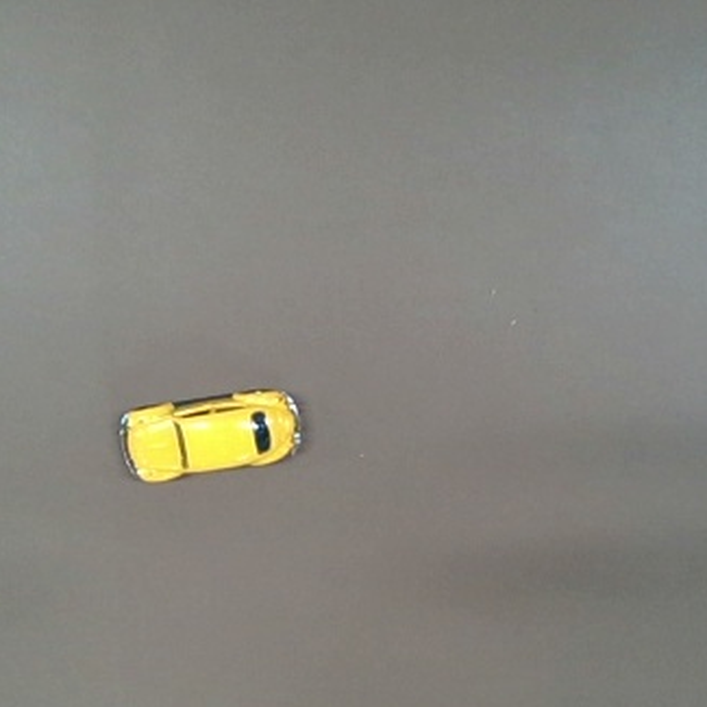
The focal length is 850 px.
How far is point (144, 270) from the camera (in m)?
0.520
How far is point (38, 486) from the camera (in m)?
0.548
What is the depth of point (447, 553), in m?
0.563
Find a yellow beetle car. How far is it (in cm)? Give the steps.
Position in the image: (236, 429)
Edge pixels: (121, 449), (299, 419)
Apparent size = √((299 - 121)² + (449 - 419)²) = 181 px
Physical size ≈ 11.2 cm
Depth = focal length · physical size / apparent size = 850 · 11.2 / 181 = 52.6 cm
